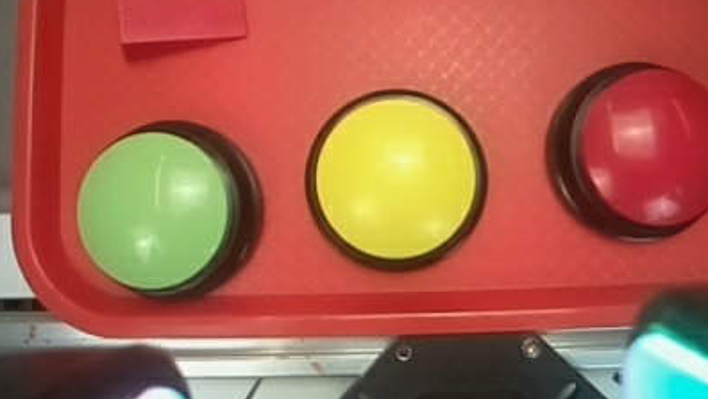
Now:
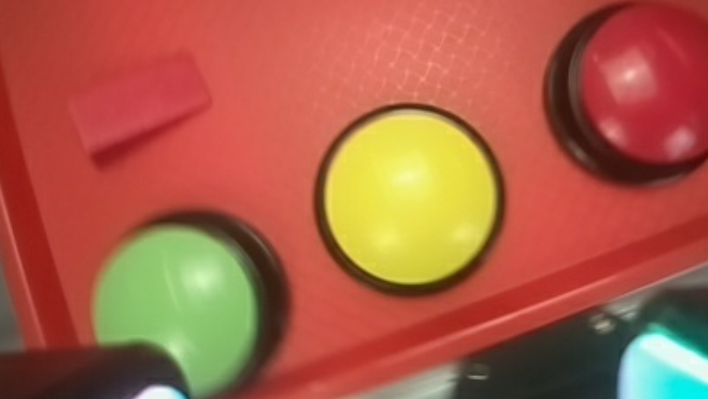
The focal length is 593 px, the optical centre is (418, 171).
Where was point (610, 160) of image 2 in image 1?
[591, 204]
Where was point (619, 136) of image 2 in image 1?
[605, 185]
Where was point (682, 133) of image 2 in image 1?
[665, 200]
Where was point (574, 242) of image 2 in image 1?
[533, 267]
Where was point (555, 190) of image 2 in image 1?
[531, 215]
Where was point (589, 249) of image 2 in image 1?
[544, 278]
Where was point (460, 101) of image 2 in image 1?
[471, 106]
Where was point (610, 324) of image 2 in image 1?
[537, 351]
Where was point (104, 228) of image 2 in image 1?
[115, 118]
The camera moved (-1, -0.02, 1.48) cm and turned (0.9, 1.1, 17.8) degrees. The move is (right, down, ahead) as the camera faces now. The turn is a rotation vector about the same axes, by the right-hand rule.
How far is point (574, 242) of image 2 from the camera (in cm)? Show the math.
Match in image 1: (533, 267)
Lens distortion: small
Corrected for the turn = (533, 267) rotated by (-0.9, -1.1, -17.8) degrees = (547, 238)
Parallax in x = 547 − 574 = -27 px
Pixels from centre = 547 − 418 = 129 px
Depth = (focal length × move right − pixels from centre × move ahead) / parallax = (593 × (-1) − 129 × 1.48) / (-27) = (-593 − 190.92) / (-27) = -783.92 / (-27) = 29.0 cm
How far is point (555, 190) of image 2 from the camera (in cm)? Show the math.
Match in image 1: (531, 215)
Lens distortion: small
Corrected for the turn = (531, 215) rotated by (-0.9, -1.1, -17.8) degrees = (529, 189)
Parallax in x = 529 − 555 = -26 px
Pixels from centre = 529 − 418 = 111 px
Depth = (focal length × move right − pixels from centre × move ahead) / parallax = (593 × (-1) − 111 × 1.48) / (-26) = (-593 − 164.28) / (-26) = -757.28 / (-26) = 29.1 cm
